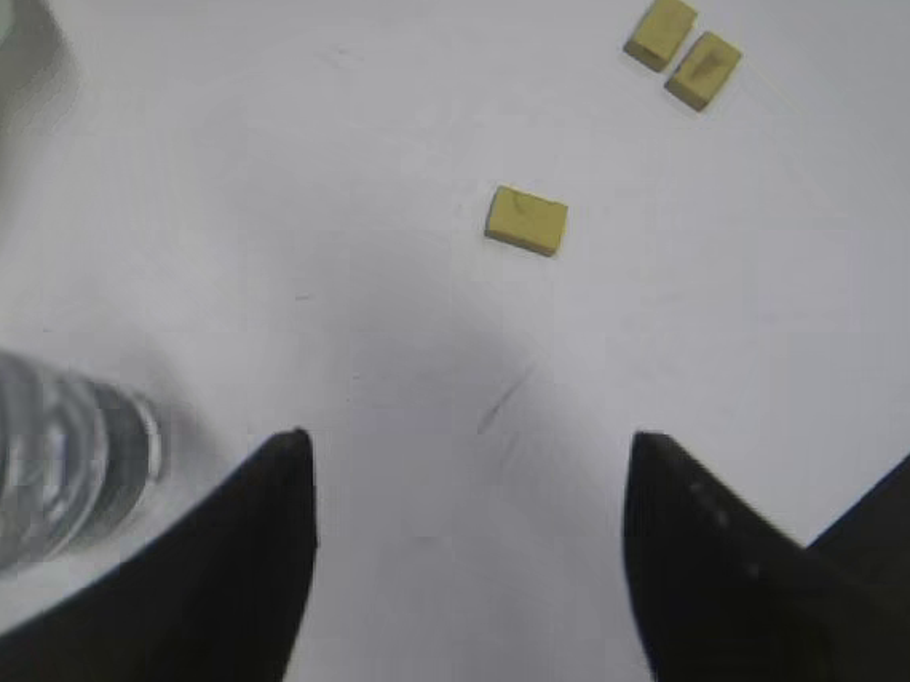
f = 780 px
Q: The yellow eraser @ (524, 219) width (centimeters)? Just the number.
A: 3.2
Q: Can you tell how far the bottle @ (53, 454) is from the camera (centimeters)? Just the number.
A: 18.9
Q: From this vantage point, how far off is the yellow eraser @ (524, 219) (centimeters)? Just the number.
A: 33.2
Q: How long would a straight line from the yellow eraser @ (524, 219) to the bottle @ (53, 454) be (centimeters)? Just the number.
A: 20.2
